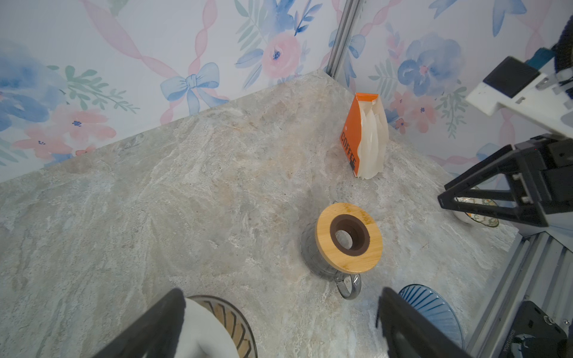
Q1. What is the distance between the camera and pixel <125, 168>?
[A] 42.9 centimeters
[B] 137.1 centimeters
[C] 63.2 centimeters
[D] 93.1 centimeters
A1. A

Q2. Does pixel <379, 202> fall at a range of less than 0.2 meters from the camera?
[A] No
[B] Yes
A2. A

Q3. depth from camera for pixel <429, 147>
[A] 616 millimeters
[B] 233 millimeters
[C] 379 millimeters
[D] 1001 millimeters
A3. A

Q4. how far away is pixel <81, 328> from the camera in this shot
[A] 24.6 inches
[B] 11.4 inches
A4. B

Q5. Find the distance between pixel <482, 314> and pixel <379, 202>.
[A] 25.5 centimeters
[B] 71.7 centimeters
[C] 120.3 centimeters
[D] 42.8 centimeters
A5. A

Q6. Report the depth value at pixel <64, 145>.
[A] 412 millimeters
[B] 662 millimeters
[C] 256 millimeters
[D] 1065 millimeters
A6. A

